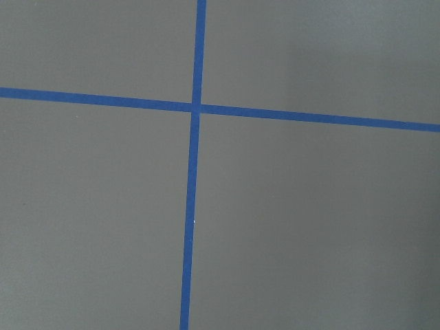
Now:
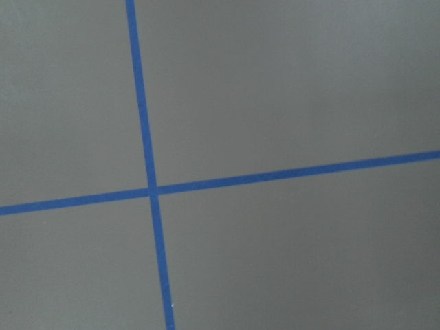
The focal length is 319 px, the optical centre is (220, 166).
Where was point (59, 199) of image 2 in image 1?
[96, 95]
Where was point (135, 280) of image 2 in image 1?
[163, 191]
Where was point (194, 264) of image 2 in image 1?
[222, 186]
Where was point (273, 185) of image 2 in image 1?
[307, 126]
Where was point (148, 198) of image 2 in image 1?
[189, 114]
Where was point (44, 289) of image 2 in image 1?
[66, 186]
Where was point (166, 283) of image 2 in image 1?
[192, 199]
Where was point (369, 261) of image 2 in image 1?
[371, 209]
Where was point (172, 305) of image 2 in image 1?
[194, 221]
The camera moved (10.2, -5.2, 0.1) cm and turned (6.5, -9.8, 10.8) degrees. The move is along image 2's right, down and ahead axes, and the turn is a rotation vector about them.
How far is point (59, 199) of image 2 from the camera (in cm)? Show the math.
Match in image 1: (96, 95)
Lens distortion: small
Without the rotation = (96, 95) rotated by (-6.5, 9.8, -10.8) degrees = (150, 153)
Shift in x = 150 - 59 = 91 px
Pixels from centre = 150 - 220 = -70 px
Depth = (focal length * move right - pixels from centre * move ahead) / shift = (319 * 10.2 - (-70) * 0.1) / 91 = (3253.8 - (-7)) / 91 = 3260.8 / 91 = 35.8 cm
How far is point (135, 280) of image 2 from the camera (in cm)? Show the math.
Match in image 1: (163, 191)
Lens distortion: small
Without the rotation = (163, 191) rotated by (-6.5, 9.8, -10.8) degrees = (227, 232)
Shift in x = 227 - 135 = 92 px
Pixels from centre = 227 - 220 = 7 px
Depth = (focal length * move right - pixels from centre * move ahead) / shift = (319 * 10.2 - 7 * 0.1) / 92 = (3253.8 - 0.7) / 92 = 3253.1 / 92 = 35.4 cm
